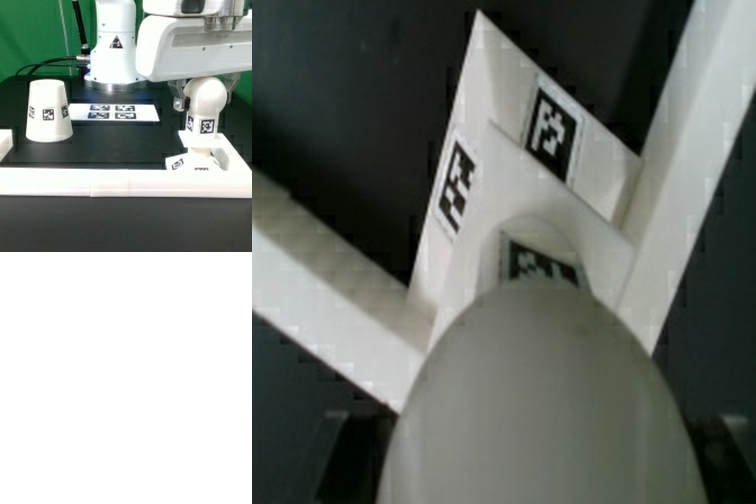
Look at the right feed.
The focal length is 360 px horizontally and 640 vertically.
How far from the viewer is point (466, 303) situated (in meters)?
0.132

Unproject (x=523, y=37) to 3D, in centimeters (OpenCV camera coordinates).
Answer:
(0.9, -5.8, 17.6)

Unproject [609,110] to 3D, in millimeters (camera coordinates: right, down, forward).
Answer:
(52, -40, 182)

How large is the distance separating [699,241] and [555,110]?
9.0 cm

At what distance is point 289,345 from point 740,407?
0.258 meters

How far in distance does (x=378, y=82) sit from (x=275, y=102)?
0.167 ft

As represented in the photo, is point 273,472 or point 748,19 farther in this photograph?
point 273,472

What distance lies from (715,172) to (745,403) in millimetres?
103

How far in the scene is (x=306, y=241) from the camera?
174 millimetres

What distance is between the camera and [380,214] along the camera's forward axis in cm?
19.1

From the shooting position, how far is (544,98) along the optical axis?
169 millimetres

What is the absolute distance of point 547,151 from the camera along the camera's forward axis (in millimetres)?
165

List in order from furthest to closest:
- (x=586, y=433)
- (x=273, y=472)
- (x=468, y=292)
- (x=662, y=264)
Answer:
(x=273, y=472) > (x=662, y=264) > (x=468, y=292) > (x=586, y=433)

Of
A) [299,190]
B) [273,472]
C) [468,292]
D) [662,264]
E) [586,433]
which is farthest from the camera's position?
[273,472]

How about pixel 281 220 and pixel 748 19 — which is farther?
pixel 281 220

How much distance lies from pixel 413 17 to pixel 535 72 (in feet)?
0.198

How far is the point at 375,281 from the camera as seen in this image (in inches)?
7.34

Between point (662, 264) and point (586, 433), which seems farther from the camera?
point (662, 264)

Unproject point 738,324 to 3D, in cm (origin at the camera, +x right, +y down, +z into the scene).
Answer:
(13.0, 2.3, 20.3)

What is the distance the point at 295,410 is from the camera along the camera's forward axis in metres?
0.212

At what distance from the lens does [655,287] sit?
0.165 metres

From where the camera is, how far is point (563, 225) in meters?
0.126

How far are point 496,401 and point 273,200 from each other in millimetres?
163
